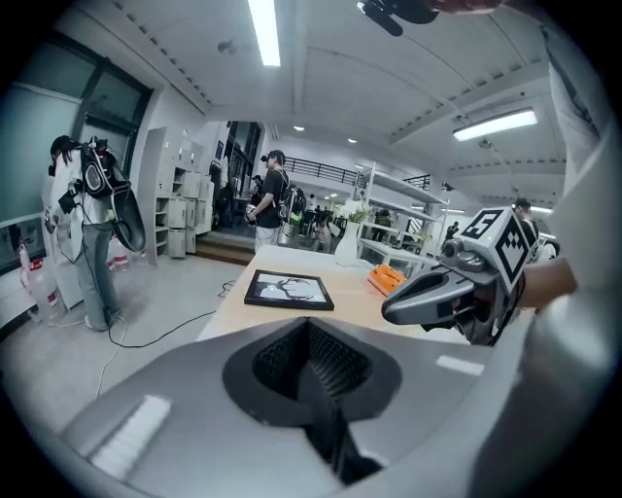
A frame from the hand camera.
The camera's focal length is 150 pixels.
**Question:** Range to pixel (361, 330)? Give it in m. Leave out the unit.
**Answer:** 0.083

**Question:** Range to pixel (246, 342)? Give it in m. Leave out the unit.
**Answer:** 0.068

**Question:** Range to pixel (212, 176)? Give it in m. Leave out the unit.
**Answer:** 2.650

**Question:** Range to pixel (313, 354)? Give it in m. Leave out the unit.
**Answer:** 0.093

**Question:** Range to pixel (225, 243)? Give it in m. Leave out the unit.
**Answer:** 2.446

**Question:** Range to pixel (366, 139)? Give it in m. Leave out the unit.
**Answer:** 2.453

